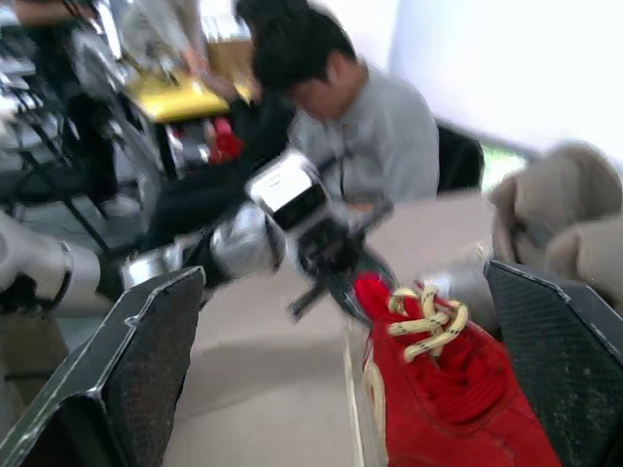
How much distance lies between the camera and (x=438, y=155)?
0.92 meters

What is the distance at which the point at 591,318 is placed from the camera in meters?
0.07

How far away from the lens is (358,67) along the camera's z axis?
871 mm

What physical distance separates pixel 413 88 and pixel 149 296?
893 millimetres

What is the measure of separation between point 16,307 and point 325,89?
2.387ft

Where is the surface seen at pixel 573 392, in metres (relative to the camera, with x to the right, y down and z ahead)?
(0.048, 0.029, 0.068)

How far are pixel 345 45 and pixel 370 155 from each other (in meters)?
0.25

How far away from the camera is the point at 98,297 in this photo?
38.5 cm

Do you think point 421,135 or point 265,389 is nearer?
point 265,389

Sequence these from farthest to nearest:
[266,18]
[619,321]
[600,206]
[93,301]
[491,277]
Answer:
[266,18]
[93,301]
[600,206]
[491,277]
[619,321]

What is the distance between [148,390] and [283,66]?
2.822 ft

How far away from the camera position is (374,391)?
20.3 cm

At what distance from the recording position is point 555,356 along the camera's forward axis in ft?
0.24

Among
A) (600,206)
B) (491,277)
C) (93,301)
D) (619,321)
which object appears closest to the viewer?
(619,321)

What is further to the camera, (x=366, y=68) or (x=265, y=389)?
(x=366, y=68)

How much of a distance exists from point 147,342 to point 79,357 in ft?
0.04

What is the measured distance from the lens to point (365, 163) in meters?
0.92

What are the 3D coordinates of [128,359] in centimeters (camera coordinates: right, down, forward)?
(-3.0, 2.1, 6.3)

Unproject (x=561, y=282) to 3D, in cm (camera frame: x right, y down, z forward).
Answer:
(5.2, 1.0, 7.7)

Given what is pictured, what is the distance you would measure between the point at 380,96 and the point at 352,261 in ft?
2.11

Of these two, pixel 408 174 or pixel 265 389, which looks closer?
pixel 265 389

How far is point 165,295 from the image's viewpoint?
7.8 cm

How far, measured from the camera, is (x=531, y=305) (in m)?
0.08
